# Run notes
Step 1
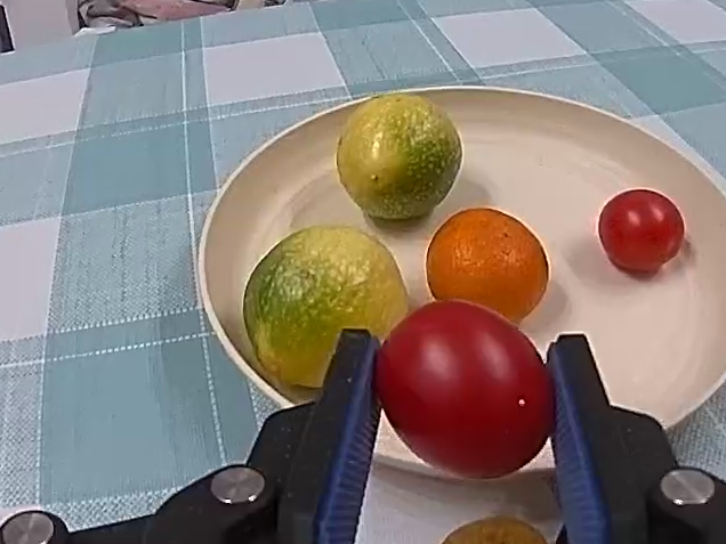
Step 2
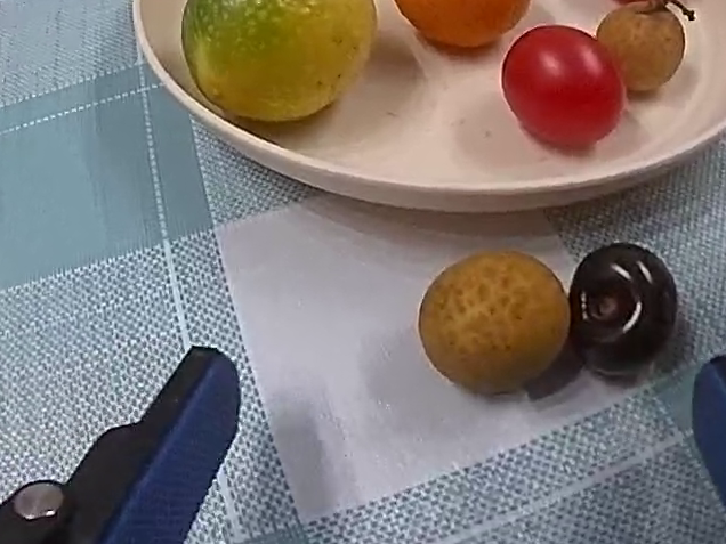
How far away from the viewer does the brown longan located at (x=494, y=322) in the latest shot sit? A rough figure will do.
12 centimetres.
